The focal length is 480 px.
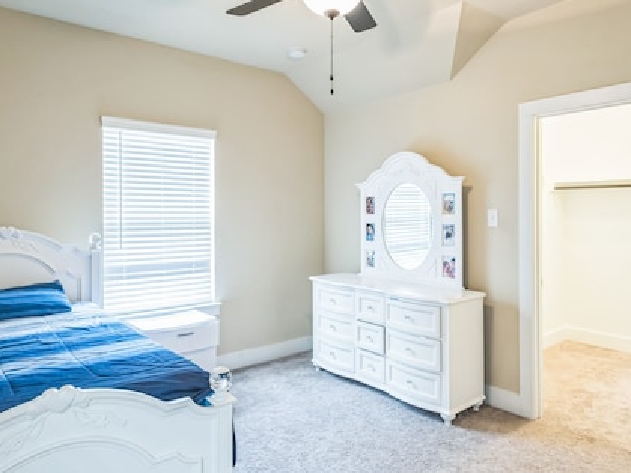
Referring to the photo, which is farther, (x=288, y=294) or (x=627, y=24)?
(x=288, y=294)

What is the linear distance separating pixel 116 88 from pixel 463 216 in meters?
2.75

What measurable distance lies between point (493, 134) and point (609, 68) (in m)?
0.80

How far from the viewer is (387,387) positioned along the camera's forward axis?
348cm

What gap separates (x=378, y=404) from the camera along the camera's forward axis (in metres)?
3.42

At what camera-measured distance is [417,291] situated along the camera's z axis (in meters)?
3.47

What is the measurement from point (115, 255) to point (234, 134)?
4.61ft

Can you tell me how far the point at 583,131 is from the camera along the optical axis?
4.54 metres

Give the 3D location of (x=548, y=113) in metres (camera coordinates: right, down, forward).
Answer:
(1.49, -0.78, 2.96)

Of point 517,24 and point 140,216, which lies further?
point 140,216

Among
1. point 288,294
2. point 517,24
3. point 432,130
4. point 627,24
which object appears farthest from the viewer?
point 288,294

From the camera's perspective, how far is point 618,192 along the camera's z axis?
4455mm

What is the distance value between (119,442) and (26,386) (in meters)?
0.39

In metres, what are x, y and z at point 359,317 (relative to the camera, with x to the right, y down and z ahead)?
(0.34, 0.61, 3.69)

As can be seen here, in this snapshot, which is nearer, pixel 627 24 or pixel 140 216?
pixel 627 24

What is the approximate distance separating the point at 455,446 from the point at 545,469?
0.48m

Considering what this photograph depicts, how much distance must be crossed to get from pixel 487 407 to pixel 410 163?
1853 millimetres

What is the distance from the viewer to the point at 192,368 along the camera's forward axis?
1918 mm

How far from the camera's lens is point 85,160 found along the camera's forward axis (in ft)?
11.4

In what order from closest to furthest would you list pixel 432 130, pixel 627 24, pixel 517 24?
pixel 627 24 → pixel 517 24 → pixel 432 130

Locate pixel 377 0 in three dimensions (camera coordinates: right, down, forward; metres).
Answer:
(0.39, -1.48, 2.91)

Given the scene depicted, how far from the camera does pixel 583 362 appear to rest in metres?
4.26

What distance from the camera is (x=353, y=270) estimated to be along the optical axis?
4.51m
